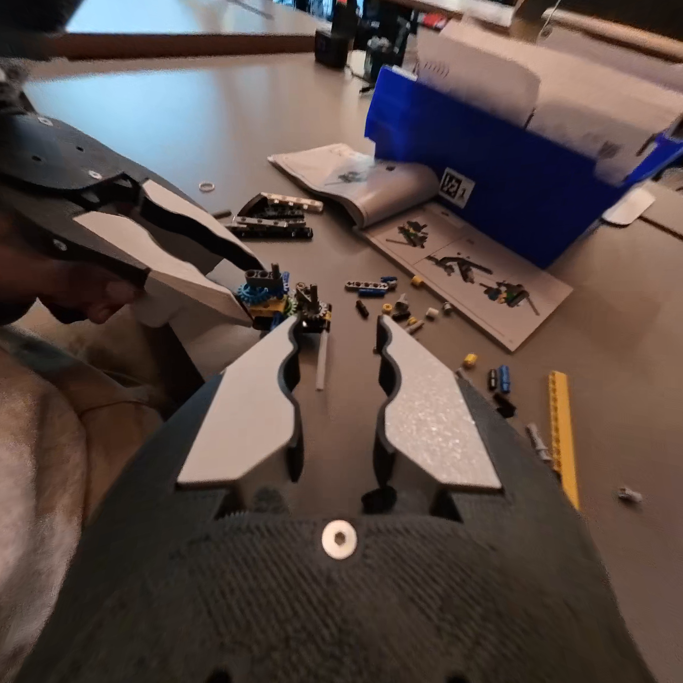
**How far back from the lens is point (511, 387)? Report lengths in centimeters. Number only.**
21.7

**Where along the depth axis is the grey axle seen at (321, 360), counting from the camera? Report lengths in centimeters. Number only.**
20.3

**what is distance of the yellow beam seen at (561, 432) to the camera
Report lengths in centimeters. Number only.**
19.2

**Is the assembly seen at (281, 299) farther from the camera than point (386, 376)? Yes or no?**
Yes

